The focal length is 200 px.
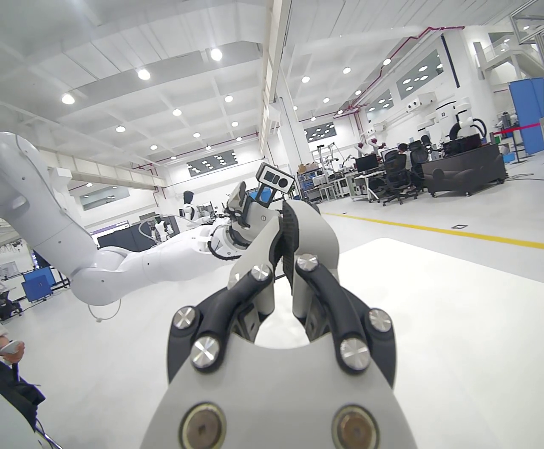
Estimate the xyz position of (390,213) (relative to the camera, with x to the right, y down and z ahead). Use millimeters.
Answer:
(2185, -25, 3773)

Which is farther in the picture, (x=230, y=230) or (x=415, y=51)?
(x=415, y=51)

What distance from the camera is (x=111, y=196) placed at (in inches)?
243.13

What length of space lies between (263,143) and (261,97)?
174.2cm

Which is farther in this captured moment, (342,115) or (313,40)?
(342,115)

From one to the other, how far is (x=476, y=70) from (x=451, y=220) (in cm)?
535.0

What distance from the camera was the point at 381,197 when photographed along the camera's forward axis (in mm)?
5012

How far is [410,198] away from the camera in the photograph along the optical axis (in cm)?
448.0

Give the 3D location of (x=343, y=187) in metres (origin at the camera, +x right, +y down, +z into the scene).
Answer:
(2.309, -0.913, 6.790)

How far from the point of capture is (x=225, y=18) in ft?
9.363

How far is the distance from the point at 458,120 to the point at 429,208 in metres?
1.599

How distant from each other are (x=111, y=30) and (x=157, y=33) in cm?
61.5

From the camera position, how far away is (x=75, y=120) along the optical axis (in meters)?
3.820

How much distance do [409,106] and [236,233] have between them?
7.700m

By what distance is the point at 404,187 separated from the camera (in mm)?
4491

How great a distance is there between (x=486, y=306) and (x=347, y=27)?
5456 mm

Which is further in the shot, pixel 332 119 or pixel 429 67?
pixel 332 119

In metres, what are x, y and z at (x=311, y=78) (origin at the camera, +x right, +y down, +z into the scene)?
(1.021, -3.802, 5.508)

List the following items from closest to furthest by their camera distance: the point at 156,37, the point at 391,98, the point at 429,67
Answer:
the point at 156,37 → the point at 429,67 → the point at 391,98

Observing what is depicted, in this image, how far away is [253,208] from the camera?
31.0cm

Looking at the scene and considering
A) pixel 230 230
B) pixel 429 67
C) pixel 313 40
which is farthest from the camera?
pixel 429 67

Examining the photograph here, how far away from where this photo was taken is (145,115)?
454.0 cm

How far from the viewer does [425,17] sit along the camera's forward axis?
396.8cm
